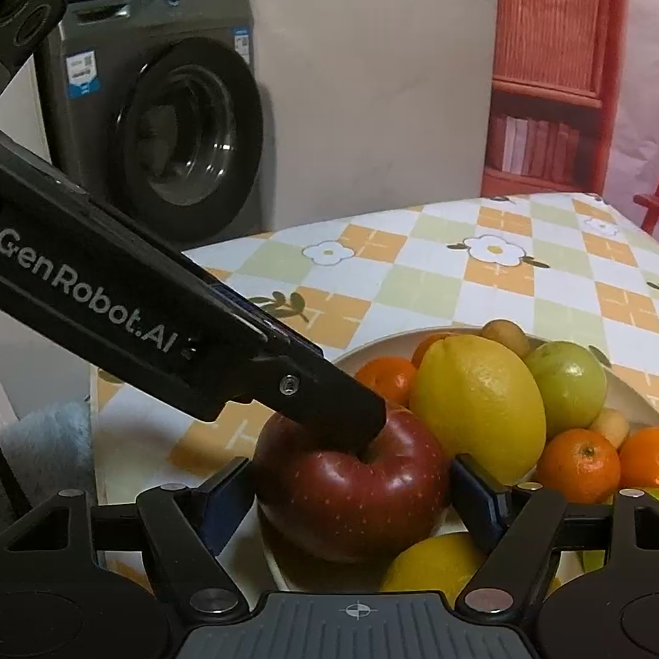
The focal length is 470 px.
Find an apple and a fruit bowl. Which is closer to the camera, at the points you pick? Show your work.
Apple: pixel (347, 508), depth ~ 11.4 cm
Fruit bowl: pixel (296, 570), depth ~ 15.0 cm
Depths: 11.4 < 15.0
Closer: apple
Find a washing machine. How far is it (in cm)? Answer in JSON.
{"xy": [149, 94], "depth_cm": 73.8}
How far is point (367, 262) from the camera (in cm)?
35.8
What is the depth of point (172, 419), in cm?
23.2
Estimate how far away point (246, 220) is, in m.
1.248
